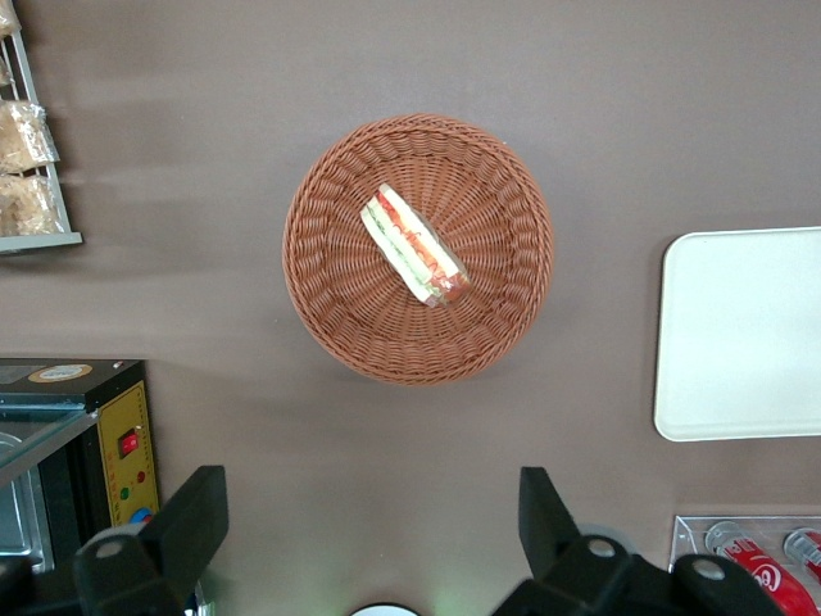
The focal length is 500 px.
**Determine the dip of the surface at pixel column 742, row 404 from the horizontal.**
0 degrees.

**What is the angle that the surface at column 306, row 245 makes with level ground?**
56 degrees.

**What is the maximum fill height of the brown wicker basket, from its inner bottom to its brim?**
4.3 cm.

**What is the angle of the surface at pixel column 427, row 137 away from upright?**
28 degrees.

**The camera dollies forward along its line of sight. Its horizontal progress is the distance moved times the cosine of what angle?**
78 degrees.

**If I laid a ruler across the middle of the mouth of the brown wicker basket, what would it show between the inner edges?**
27.5 cm.

